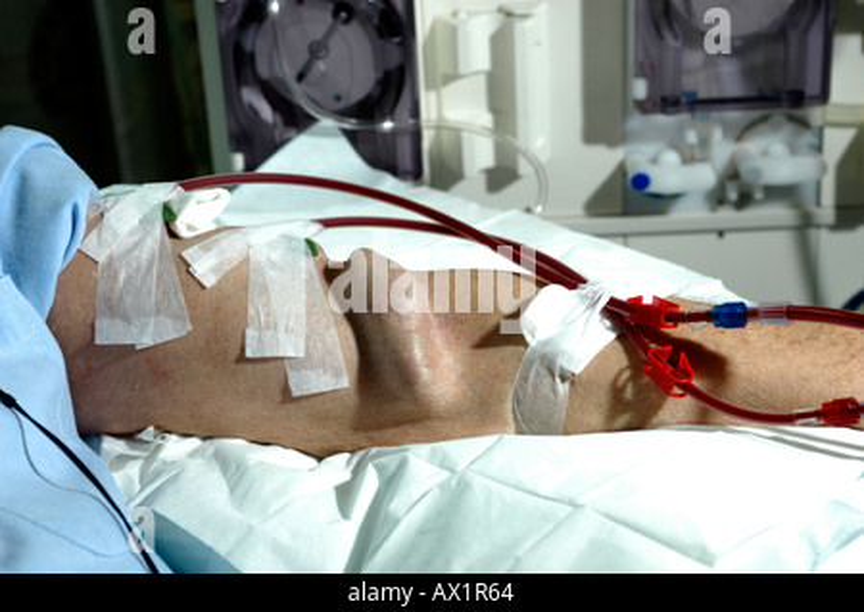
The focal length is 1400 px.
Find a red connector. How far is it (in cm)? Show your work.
Position in the image: (653, 311)
Opposite edges: (628, 304), (676, 311)
Span in the image = √((676 - 628)² + (311 - 304)²) = 49 px
Real span ≈ 2.8 cm
Distance from the camera = focal length × real span / span in the image = 1400 × 2.8 / 49 = 80.0 cm
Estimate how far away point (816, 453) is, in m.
0.774
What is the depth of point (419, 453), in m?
0.793
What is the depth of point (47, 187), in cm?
83.5
